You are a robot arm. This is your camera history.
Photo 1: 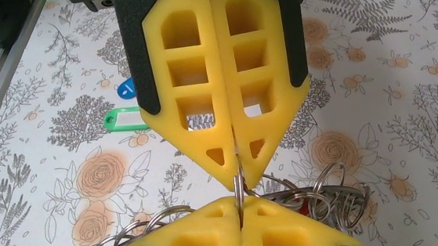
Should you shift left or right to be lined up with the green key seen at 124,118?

Left

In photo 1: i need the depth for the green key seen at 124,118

0.280 metres

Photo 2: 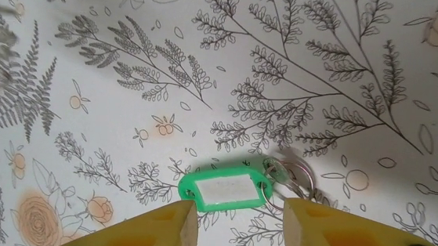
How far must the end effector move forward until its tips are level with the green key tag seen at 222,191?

0.044 metres

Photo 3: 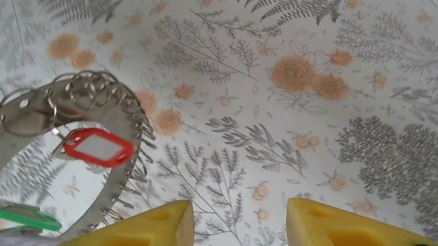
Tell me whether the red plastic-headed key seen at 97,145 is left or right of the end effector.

Left

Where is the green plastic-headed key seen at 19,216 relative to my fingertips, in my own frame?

Left: 0.101 metres, then down: 0.038 metres, then forward: 0.034 metres

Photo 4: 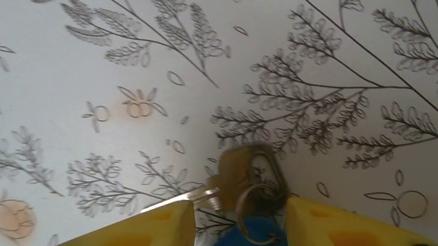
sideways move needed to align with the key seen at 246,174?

Right: 0.002 metres

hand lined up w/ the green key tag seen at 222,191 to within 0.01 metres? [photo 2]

Nope

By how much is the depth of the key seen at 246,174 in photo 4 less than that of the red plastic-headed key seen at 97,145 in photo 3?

0.070 metres

